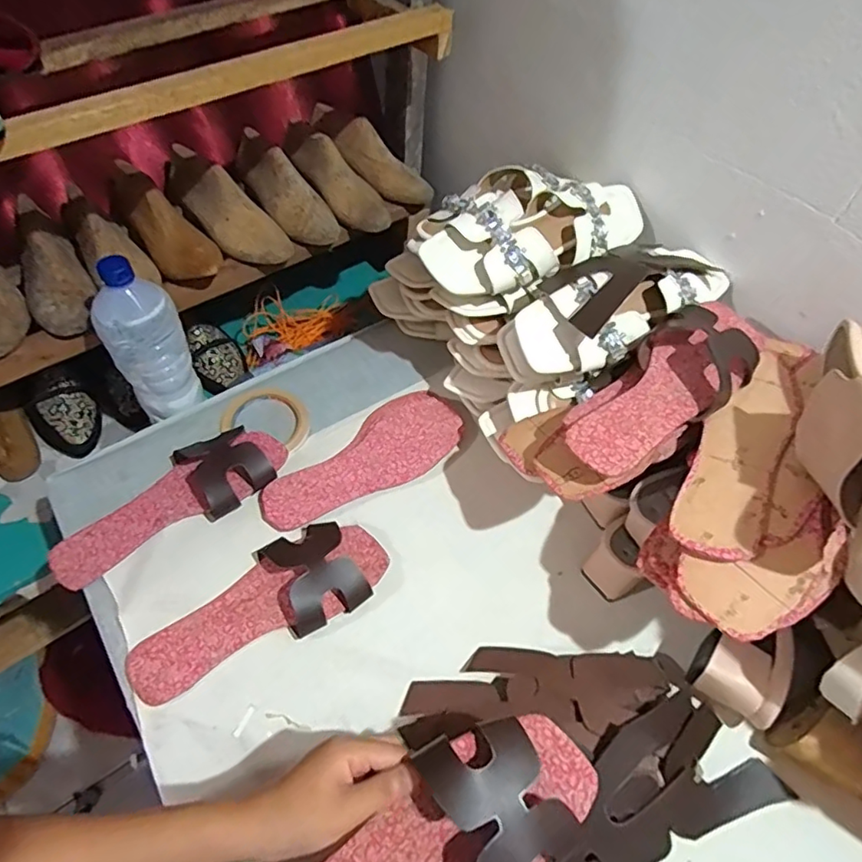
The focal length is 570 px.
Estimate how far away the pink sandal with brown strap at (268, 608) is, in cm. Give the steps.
Edge pixels: (127, 681), (377, 540)
True size ~ 26.4 cm
Apparent size = sqrt((377 - 127)**2 + (681 - 540)**2) = 287 px
Distance from the camera = focal length * true size / apparent size = 570 * 26.4 / 287 = 52.4 cm
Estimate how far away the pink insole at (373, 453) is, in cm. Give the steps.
Edge pixels: (273, 528), (452, 405)
True size ~ 24.1 cm
Apparent size = sqrt((452 - 273)**2 + (528 - 405)**2) = 217 px
Distance from the camera = focal length * true size / apparent size = 570 * 24.1 / 217 = 63.3 cm
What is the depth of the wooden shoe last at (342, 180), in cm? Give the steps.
Edge pixels: (289, 127), (381, 232)
True size ~ 19.8 cm
Apparent size = sqrt((381 - 289)**2 + (232 - 127)**2) = 140 px
Distance from the camera = focal length * true size / apparent size = 570 * 19.8 / 140 = 80.6 cm
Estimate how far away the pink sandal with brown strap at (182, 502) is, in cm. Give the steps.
Edge pixels: (51, 571), (278, 441)
True size ~ 26.9 cm
Apparent size = sqrt((278 - 51)**2 + (571 - 441)**2) = 262 px
Distance from the camera = focal length * true size / apparent size = 570 * 26.9 / 262 = 58.5 cm
